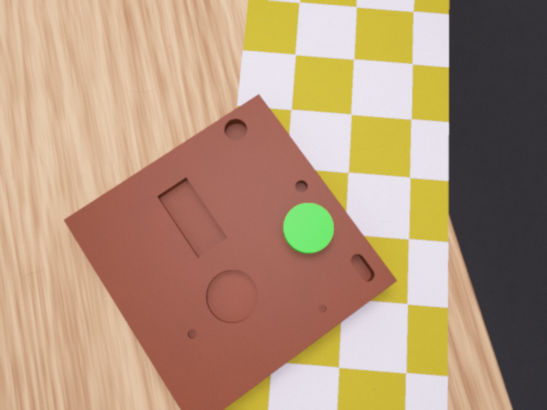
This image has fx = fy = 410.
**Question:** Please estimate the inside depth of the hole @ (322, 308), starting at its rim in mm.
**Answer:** around 3 mm

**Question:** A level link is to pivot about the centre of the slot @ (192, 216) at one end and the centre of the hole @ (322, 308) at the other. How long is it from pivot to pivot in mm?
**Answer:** around 131 mm

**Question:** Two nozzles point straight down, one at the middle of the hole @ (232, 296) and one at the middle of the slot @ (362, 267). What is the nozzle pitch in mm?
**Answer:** around 109 mm

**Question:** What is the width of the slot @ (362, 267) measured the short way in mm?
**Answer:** around 11 mm

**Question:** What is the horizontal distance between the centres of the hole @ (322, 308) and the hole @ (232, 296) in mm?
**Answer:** around 73 mm

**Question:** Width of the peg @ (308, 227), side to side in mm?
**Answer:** around 40 mm

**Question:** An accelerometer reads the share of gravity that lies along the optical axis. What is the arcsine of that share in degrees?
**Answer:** around 80 deg

